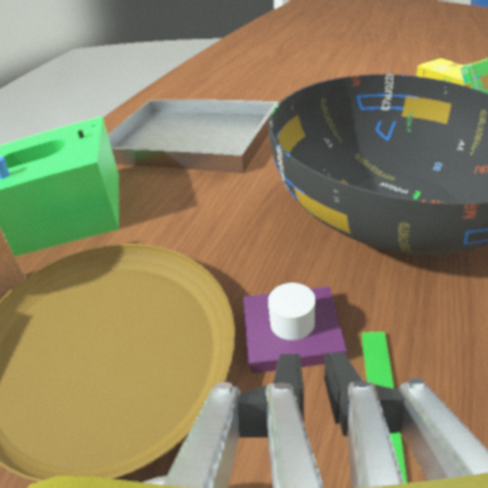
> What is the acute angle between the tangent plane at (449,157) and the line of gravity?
about 54°
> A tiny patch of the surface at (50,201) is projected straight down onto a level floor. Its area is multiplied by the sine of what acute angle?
about 0°
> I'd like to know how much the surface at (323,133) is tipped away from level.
about 54°
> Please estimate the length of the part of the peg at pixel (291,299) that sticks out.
about 2.3 cm
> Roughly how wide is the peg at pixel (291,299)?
about 2.9 cm
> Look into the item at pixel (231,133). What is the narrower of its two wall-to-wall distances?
about 14.4 cm
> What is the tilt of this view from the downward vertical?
about 50°
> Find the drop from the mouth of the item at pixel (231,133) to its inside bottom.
about 1.8 cm
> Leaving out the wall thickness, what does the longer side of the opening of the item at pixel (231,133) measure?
about 19.2 cm
